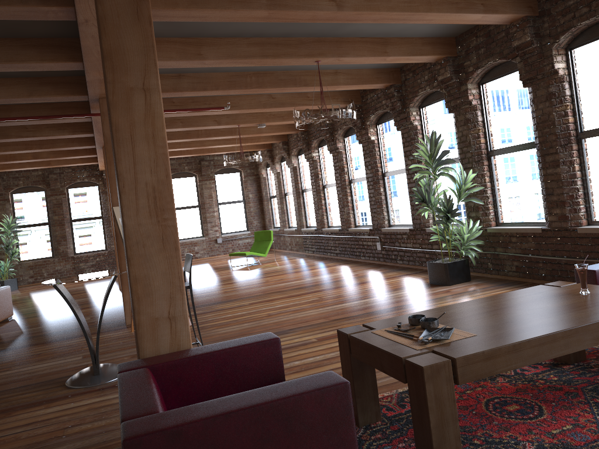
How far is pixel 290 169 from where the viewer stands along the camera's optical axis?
565 inches

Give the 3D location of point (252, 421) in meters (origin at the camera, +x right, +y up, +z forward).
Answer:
(-0.17, -0.81, 1.90)

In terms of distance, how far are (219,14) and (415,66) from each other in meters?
4.38

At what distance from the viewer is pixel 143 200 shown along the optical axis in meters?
2.88

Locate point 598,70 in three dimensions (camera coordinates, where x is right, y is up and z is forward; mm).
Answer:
(3190, 1391, 5536)

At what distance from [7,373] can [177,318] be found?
335cm

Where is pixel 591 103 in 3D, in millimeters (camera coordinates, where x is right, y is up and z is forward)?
(3184, 1057, 5658)

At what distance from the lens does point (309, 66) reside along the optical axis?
7.85 metres

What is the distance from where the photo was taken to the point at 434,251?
27.5 ft

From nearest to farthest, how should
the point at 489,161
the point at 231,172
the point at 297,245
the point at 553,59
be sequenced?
the point at 553,59 → the point at 489,161 → the point at 297,245 → the point at 231,172

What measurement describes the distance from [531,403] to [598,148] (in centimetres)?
370

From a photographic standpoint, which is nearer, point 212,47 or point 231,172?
point 212,47

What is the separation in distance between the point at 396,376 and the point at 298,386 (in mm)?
628

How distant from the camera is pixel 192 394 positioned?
2690 mm

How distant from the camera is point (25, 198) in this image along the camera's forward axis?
15028mm

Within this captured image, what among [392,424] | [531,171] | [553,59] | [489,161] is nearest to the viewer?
[392,424]

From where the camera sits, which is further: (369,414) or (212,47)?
(212,47)

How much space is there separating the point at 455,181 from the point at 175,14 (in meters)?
4.14

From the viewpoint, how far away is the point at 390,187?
976cm

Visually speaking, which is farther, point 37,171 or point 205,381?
point 37,171

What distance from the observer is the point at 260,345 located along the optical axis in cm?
283

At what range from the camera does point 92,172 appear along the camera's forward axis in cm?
1547

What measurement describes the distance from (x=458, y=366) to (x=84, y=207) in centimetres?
1508
